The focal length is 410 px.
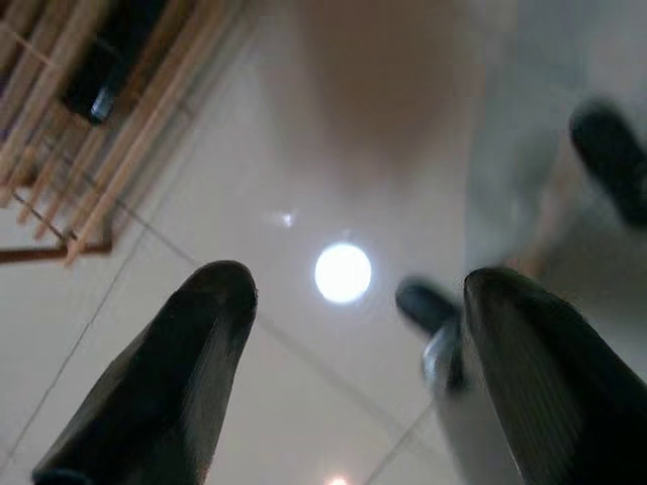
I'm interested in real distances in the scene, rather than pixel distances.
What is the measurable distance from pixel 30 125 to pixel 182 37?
24.1 cm

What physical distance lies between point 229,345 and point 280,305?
0.62m

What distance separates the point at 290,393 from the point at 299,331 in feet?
0.35

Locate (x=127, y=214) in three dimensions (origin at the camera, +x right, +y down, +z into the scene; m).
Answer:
(-0.337, -0.046, 0.696)

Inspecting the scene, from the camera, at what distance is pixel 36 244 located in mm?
660

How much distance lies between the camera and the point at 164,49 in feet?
1.95

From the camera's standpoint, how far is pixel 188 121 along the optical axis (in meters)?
0.65

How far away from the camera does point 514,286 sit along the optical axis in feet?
0.28

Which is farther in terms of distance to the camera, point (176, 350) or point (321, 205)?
point (321, 205)

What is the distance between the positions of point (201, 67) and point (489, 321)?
644 millimetres

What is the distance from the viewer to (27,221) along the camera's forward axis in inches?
25.87

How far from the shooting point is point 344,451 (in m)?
0.67

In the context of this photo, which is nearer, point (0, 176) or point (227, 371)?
point (227, 371)

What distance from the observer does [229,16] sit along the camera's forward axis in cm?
60.1

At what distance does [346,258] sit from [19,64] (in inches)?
18.84

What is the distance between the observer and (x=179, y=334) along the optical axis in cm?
6.6

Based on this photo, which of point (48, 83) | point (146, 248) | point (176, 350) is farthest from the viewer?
point (146, 248)

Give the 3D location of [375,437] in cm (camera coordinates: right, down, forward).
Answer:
(7.8, 31.4, 66.0)

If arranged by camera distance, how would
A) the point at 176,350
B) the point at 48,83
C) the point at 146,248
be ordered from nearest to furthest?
the point at 176,350
the point at 48,83
the point at 146,248

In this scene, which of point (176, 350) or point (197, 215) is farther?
point (197, 215)

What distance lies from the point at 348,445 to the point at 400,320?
8.93 inches

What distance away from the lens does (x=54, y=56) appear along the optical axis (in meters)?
0.49

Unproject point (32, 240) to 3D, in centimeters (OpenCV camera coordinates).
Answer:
(-47.8, -0.1, 66.6)
